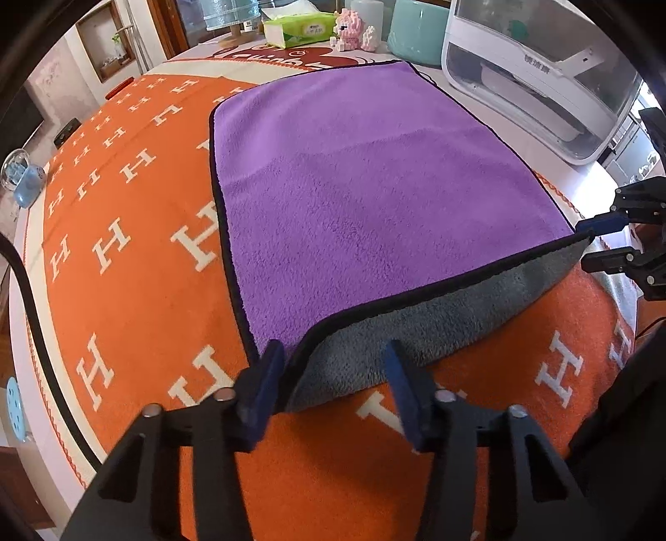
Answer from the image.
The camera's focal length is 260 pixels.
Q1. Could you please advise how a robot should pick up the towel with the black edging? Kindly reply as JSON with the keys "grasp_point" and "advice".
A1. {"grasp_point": "a corner or the black edging", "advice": "Pinch the soft fabric firmly, lift it slowly, and avoid catching the cloth underneath."}

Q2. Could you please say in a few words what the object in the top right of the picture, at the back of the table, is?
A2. A clear and white plastic storage box

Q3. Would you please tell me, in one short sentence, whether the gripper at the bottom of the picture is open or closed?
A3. The gripper is open, with its two fingers apart.

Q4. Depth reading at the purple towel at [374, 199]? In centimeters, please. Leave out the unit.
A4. 16.4

